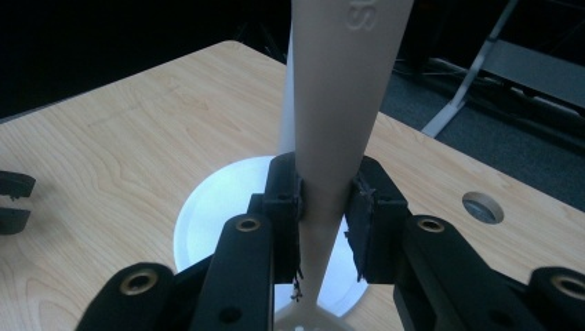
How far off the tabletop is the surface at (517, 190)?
0.0 centimetres.

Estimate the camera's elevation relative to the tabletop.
28.4 centimetres.

